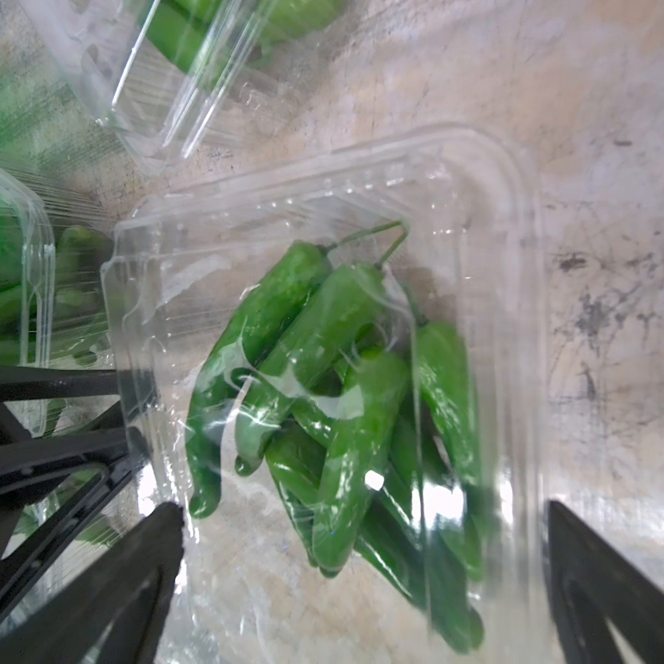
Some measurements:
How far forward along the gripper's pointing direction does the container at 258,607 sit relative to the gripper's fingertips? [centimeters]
For the fingertips to be even with the container at 258,607, the arm must advance 6.4 cm.

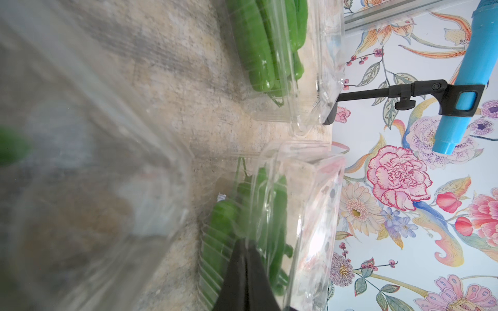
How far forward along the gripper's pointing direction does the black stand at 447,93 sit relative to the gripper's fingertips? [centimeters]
For the fingertips to be even with the black stand at 447,93, the arm must advance 23.9 cm.

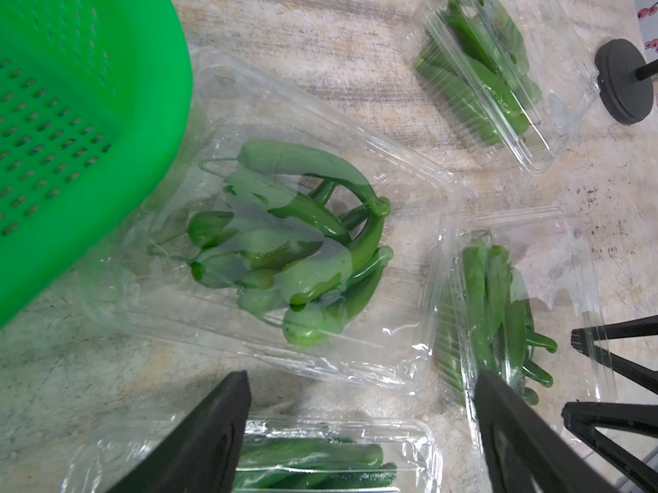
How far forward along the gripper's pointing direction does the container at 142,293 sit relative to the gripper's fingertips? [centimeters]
For the fingertips to be even with the container at 142,293, the arm must advance 7.4 cm.

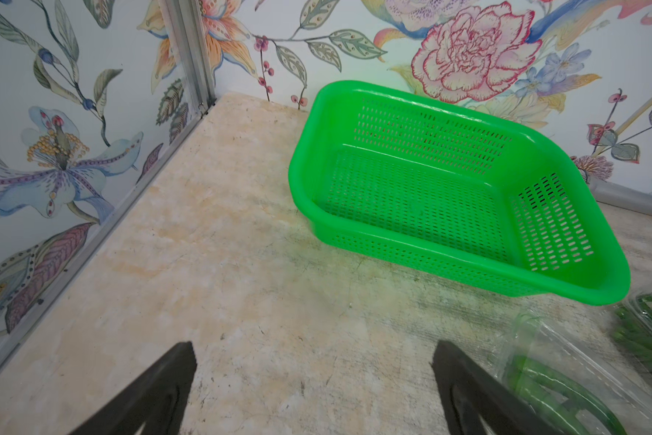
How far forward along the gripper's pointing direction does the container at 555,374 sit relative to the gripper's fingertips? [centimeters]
For the fingertips to be even with the container at 555,374, the arm must advance 9.9 cm.

